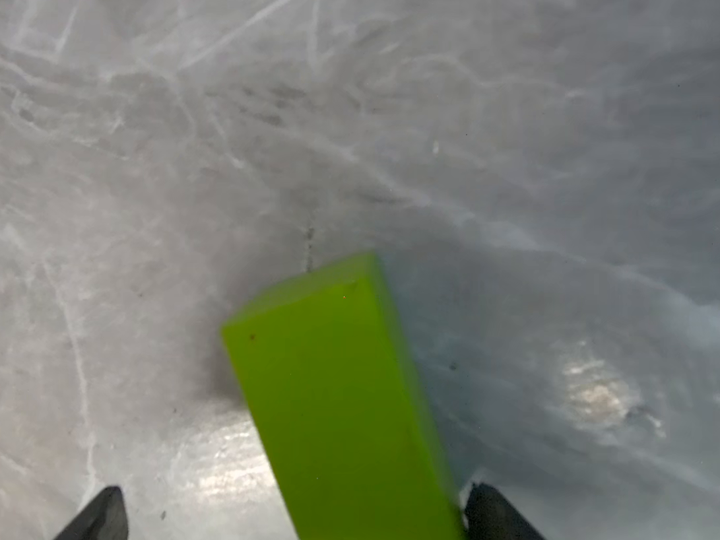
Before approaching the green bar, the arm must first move 0.6 cm to the right and 3.5 cm up.
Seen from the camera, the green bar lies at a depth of 8.0 cm.
